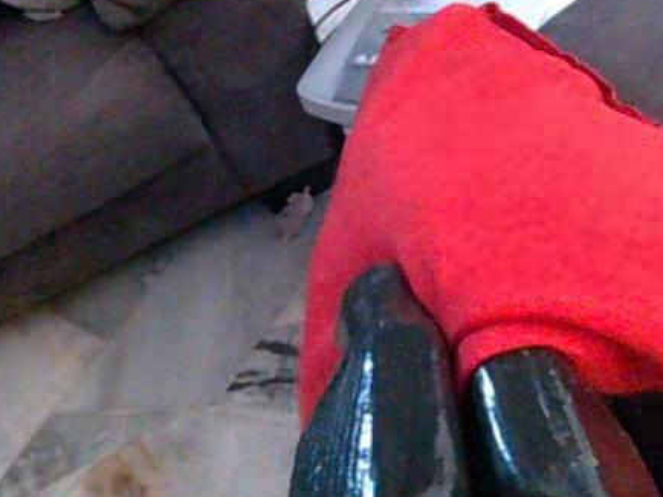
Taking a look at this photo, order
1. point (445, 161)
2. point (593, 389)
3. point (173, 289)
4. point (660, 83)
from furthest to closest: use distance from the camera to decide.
point (173, 289) → point (660, 83) → point (445, 161) → point (593, 389)

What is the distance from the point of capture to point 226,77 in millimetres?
912

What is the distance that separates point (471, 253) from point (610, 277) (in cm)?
1.6

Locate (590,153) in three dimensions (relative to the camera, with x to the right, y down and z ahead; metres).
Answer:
(0.037, -0.013, 0.088)

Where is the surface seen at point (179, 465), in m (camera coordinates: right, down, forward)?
(-0.228, 0.326, 0.922)

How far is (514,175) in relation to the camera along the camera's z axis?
0.087 meters

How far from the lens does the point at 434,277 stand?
0.076 meters

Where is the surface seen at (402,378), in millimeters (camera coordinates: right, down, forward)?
(7, 13, 61)

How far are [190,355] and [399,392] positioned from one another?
1.015 metres

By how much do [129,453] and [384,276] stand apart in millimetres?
994

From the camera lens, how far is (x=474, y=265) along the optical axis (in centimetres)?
7.4

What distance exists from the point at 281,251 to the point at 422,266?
3.347 feet

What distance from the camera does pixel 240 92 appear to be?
0.933 m

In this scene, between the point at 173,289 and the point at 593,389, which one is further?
the point at 173,289

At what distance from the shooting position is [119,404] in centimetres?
102.3

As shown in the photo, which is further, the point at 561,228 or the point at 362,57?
the point at 362,57

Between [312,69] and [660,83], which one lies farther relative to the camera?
[312,69]

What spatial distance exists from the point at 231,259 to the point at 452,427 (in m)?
1.084

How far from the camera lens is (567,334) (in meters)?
0.068

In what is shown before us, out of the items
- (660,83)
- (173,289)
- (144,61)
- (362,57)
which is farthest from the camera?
(173,289)

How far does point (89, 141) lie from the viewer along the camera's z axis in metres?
0.891

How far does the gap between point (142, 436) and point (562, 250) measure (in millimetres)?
1001

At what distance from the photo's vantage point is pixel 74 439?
1.013 m
